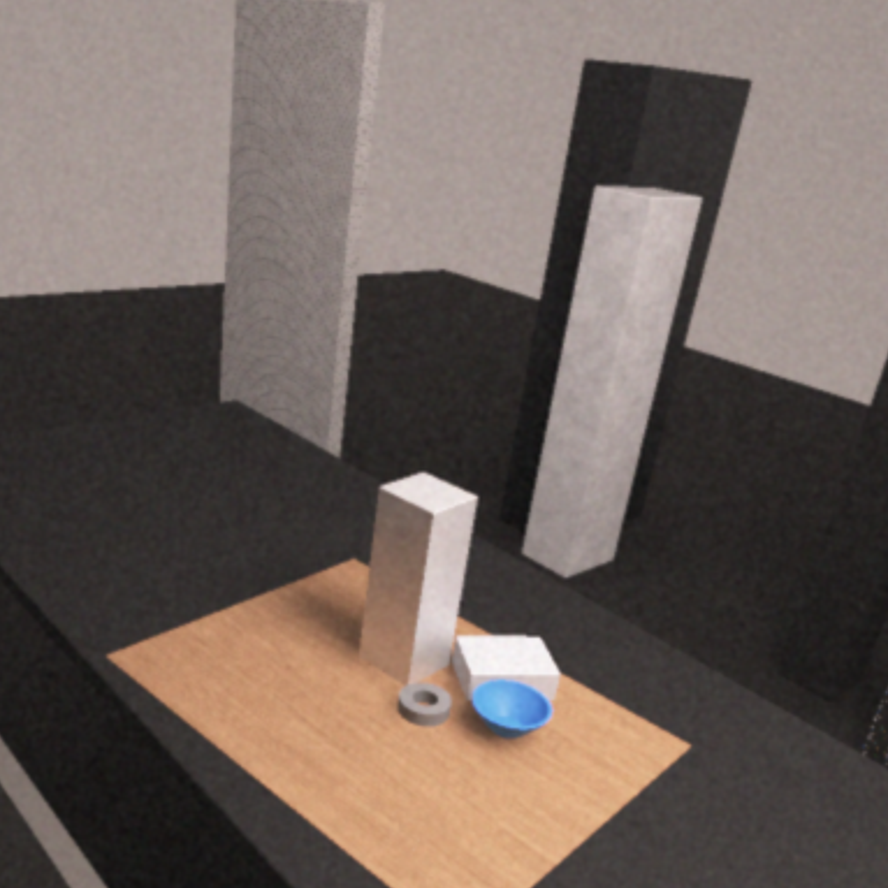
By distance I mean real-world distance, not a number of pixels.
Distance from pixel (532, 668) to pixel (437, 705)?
roughly 14 cm
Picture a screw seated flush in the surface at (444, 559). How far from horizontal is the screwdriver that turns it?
roughly 0°
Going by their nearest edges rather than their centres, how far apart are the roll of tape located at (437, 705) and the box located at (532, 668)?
roughly 3 cm
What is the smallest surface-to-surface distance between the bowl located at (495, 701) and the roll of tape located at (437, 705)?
roughly 3 cm
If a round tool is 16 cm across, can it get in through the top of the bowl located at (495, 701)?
nope
